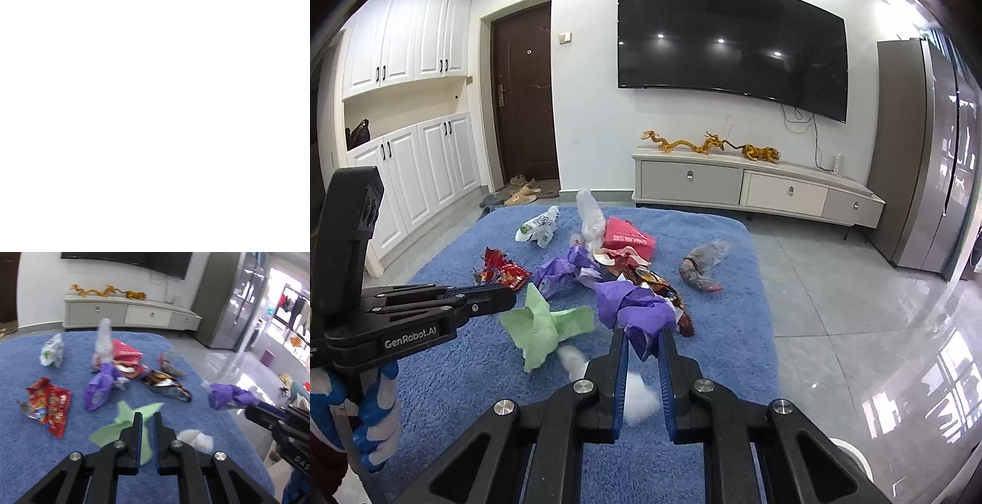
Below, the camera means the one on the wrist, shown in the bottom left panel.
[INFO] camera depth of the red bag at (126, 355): 12 in.
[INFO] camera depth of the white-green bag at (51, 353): 9 in.
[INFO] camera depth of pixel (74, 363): 11 in.
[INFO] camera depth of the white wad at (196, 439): 7 in.
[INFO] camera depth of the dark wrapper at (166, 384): 10 in.
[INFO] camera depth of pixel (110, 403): 9 in.
